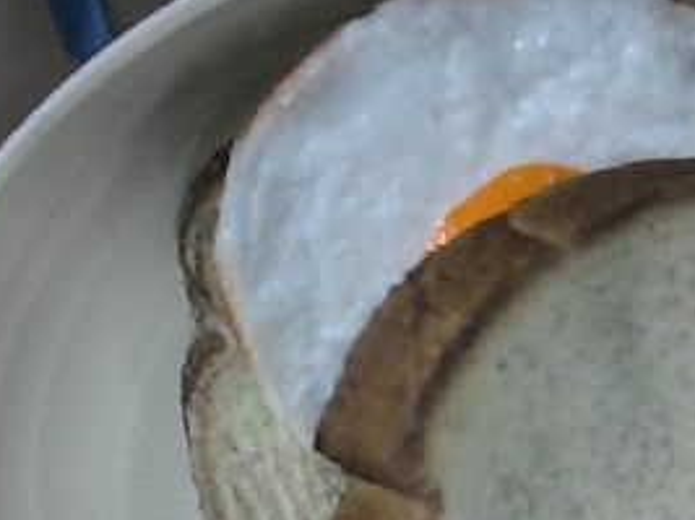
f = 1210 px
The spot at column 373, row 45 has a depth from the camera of 17.5 centimeters.
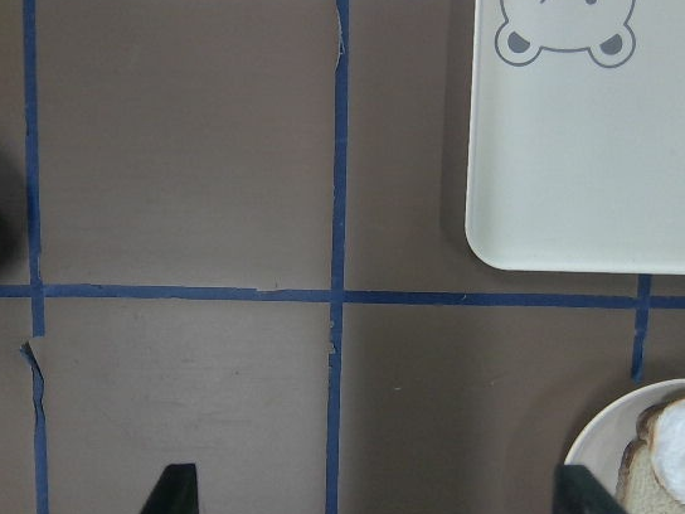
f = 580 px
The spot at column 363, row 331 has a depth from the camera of 46.6 centimeters.
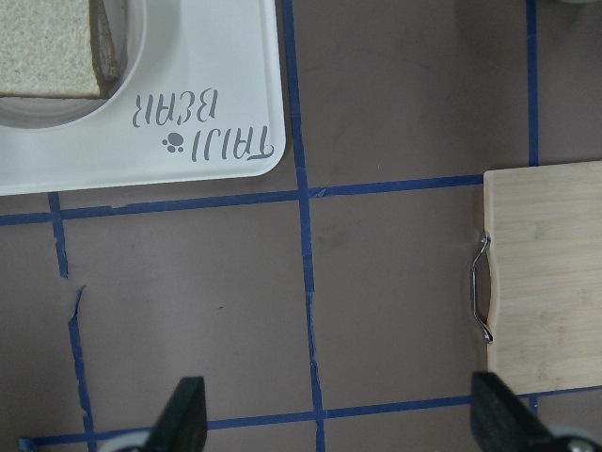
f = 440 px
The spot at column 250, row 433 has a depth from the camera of 47.2 centimeters.
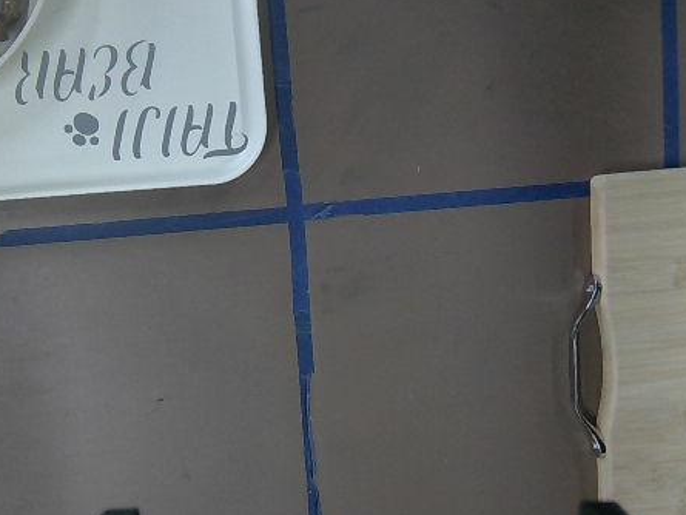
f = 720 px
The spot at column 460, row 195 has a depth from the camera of 44.8 centimeters.
